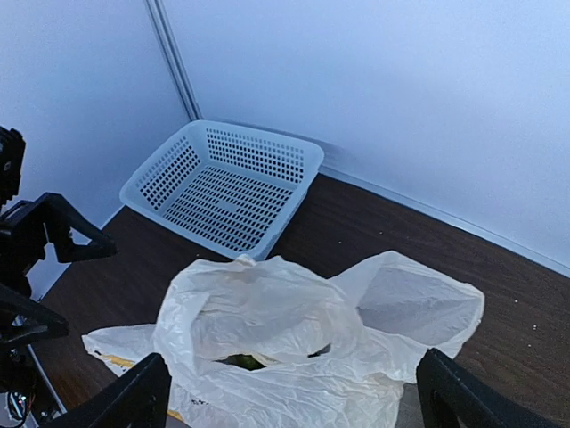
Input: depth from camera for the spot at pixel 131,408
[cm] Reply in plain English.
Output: The depth of the spot at pixel 131,408 is 6.5 centimetres.
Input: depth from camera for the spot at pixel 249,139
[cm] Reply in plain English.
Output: The depth of the spot at pixel 249,139 is 60.7 centimetres.
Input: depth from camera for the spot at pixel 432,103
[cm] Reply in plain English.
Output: The depth of the spot at pixel 432,103 is 41.6 centimetres.
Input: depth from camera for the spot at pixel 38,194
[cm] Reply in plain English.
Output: The depth of the spot at pixel 38,194 is 50.7 centimetres.
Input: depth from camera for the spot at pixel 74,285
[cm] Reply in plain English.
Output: The depth of the spot at pixel 74,285 is 53.7 centimetres.
